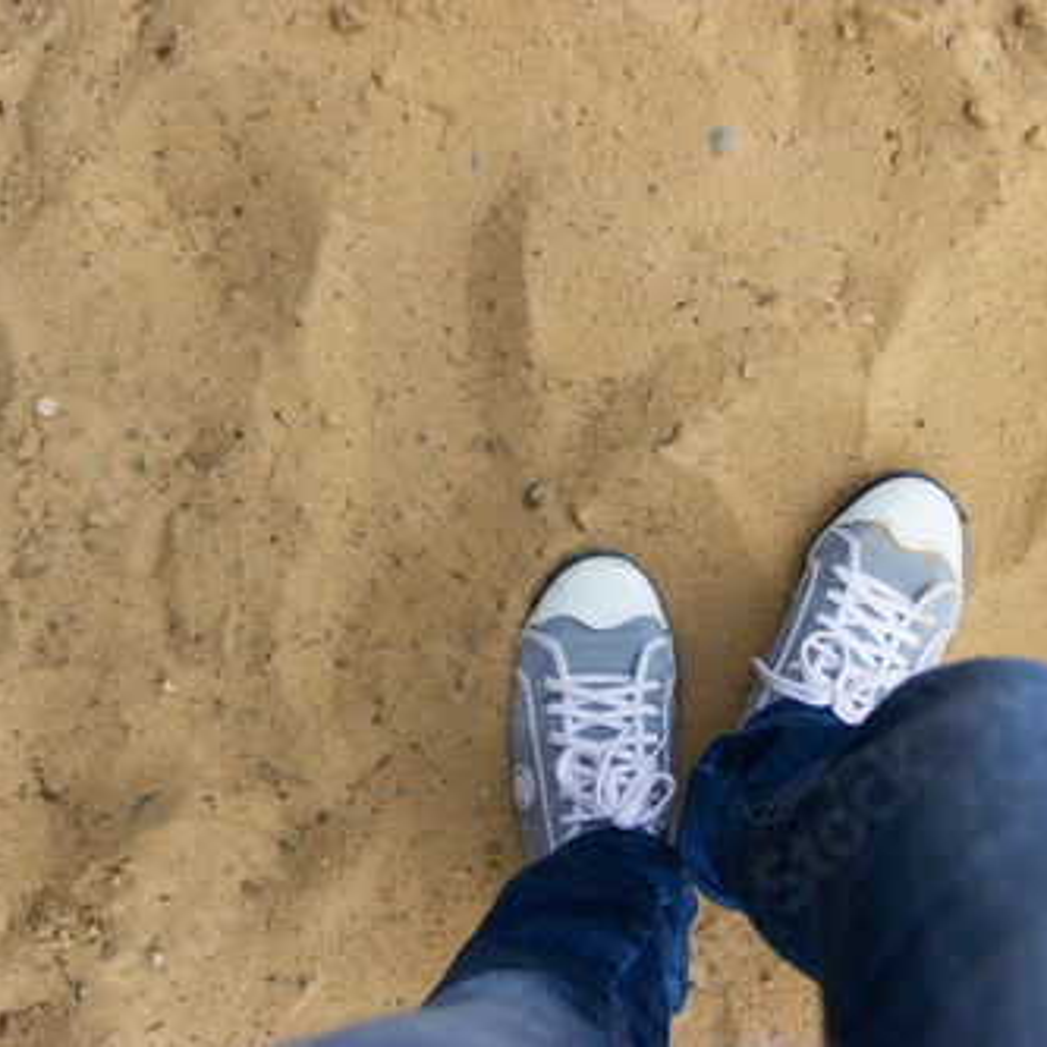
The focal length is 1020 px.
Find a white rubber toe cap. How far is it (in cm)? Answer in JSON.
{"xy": [913, 517], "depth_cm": 68.3}
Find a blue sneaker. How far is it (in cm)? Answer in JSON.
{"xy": [592, 705], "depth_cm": 69.9}
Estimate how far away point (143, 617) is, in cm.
65.0
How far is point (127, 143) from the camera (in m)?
0.641
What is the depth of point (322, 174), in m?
0.646
